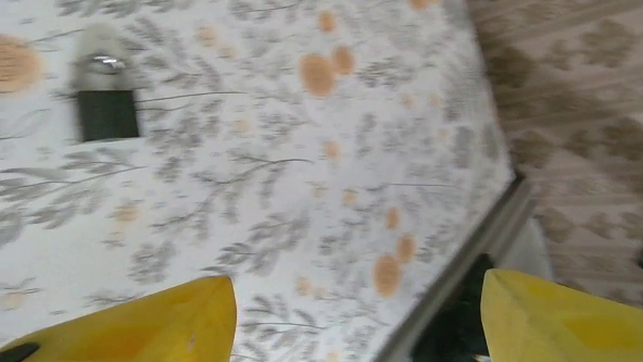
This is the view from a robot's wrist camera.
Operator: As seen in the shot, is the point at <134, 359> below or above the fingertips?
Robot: below
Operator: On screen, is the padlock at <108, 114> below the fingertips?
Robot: no
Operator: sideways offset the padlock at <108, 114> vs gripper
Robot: 138 mm left
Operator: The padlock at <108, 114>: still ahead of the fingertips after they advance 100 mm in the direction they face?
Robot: yes
